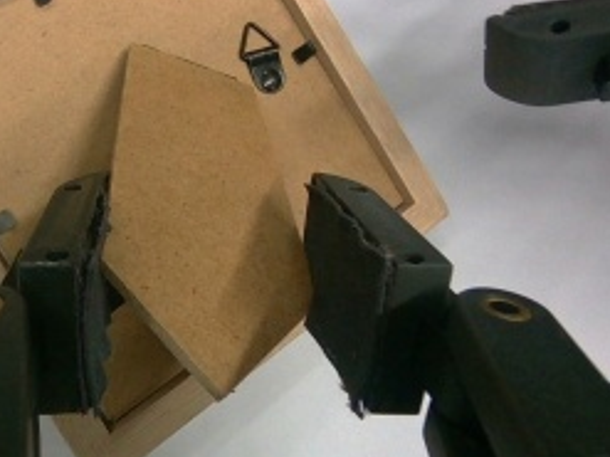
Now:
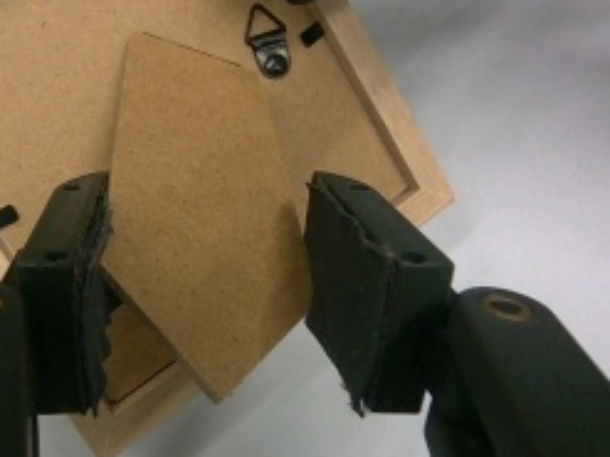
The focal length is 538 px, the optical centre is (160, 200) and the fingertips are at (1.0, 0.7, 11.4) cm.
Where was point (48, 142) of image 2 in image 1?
[46, 147]
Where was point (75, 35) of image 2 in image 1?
[75, 45]
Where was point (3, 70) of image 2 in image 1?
[3, 76]
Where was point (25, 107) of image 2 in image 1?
[24, 113]
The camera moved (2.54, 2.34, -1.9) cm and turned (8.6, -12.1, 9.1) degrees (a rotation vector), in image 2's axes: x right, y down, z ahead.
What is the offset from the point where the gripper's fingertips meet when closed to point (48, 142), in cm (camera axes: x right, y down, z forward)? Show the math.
Match in image 1: (46, 147)
Lens distortion: small
Corrected for the turn = (46, 147) rotated by (-8.6, 12.1, -9.1) degrees = (161, 238)
Disparity in x = 161 − 48 = 113 px
Pixels from centre = 161 − 160 = 1 px
Depth = (focal length × move right − pixels from centre × move ahead) / disparity = (538 × 2.54 − 1 × (-1.9)) / 113 = (1366.52 − (-1.9)) / 113 = 1368.42 / 113 = 12.1 cm
Right of the camera = (x − centre x) × depth / focal length = (48 − 160) × 12.1 / 538 = -2.5 cm
Down from the camera = (y − centre y) × depth / focal length = (142 − 200) × 12.1 / 538 = -1.3 cm
From the fingertips = (right, down, depth) − fingertips = (-2.5, -1.3, 12.1) − (1.0, 0.7, 11.4) = (-3.5, -2.0, 0.7) cm
Is that point where the fingertips would close? maybe
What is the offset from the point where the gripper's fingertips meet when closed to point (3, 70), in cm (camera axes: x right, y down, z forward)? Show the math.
Match in image 1: (3, 76)
Lens distortion: small
Corrected for the turn = (3, 76) rotated by (-8.6, 12.1, -9.1) degrees = (112, 178)
Disparity in x = 112 − 3 = 109 px
Pixels from centre = 112 − 160 = -48 px
Depth = (focal length × move right − pixels from centre × move ahead) / disparity = (538 × 2.54 − (-48) × (-1.9)) / 109 = (1366.52 − 91.2) / 109 = 1275.32 / 109 = 11.7 cm
Right of the camera = (x − centre x) × depth / focal length = (3 − 160) × 11.7 / 538 = -3.4 cm
Down from the camera = (y − centre y) × depth / focal length = (70 − 200) × 11.7 / 538 = -2.8 cm
From the fingertips = (right, down, depth) − fingertips = (-3.4, -2.8, 11.7) − (1.0, 0.7, 11.4) = (-4.4, -3.5, 0.3) cm
Is that point where the fingertips would close? no
